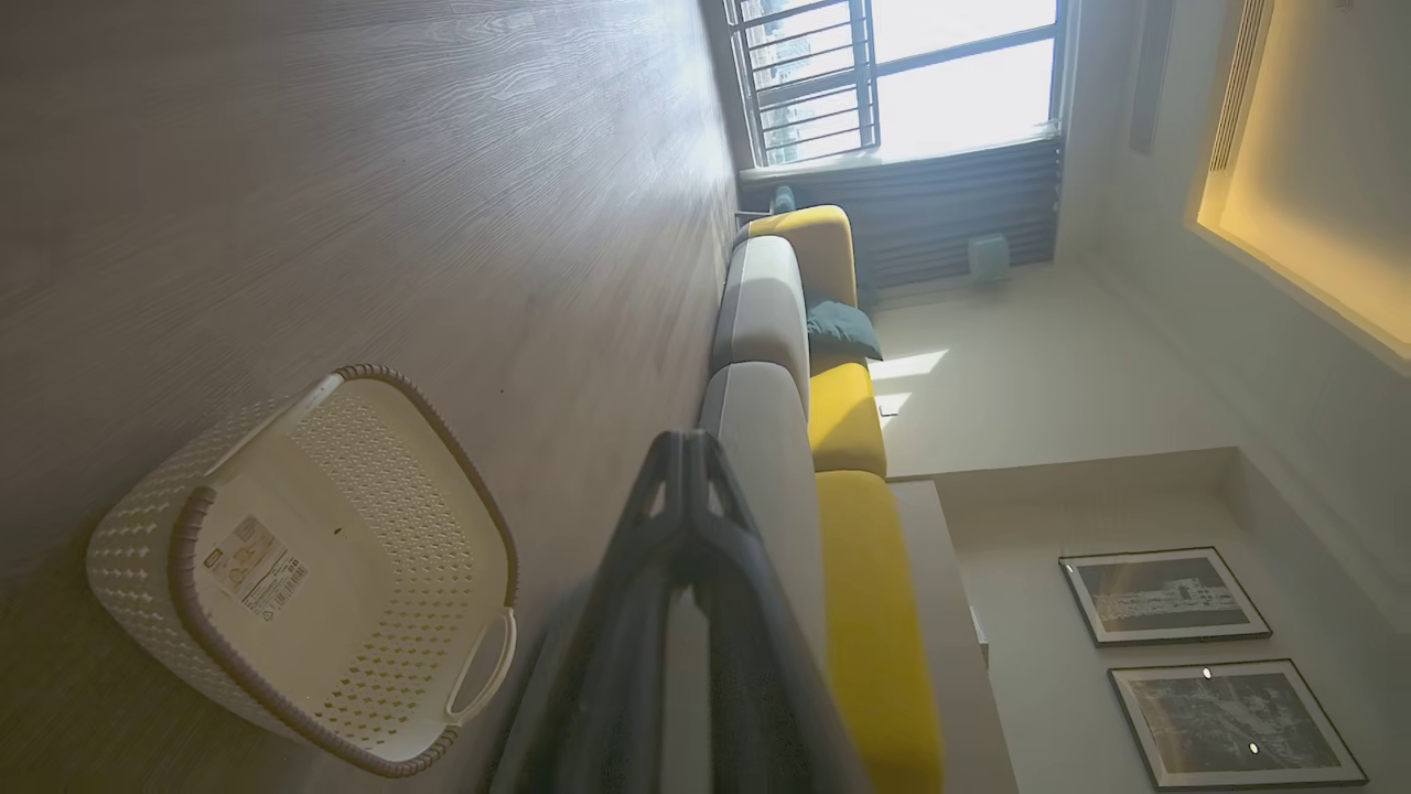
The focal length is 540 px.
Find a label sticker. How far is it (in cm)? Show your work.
Location: (257, 571)
Endpoints: (225, 539), (289, 602)
Apparent size = √((289 - 225)² + (602 - 539)²) = 90 px
True size ≈ 7.7 cm
Distance from the camera = focal length × true size / apparent size = 540 × 7.7 / 90 = 46.2 cm
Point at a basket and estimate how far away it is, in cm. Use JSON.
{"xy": [301, 555], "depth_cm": 47.8}
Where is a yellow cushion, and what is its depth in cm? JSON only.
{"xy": [844, 426], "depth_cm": 228.9}
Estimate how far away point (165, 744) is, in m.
0.365
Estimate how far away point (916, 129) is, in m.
3.587
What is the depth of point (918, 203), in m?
3.454
